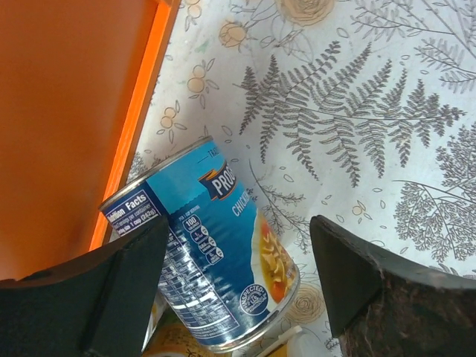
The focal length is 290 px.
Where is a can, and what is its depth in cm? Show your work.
Position in the image: (228, 282)
Endpoints: (152, 168), (263, 332)
Span in pixels = sqrt((263 - 152)^2 + (332 - 168)^2) = 198 px
Physical span ≈ 11.0 cm
Depth = focal length * physical span / span in pixels = 290 * 11.0 / 198 = 16.1 cm
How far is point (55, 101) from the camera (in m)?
0.149
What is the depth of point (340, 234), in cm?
11.0
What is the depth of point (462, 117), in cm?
20.3
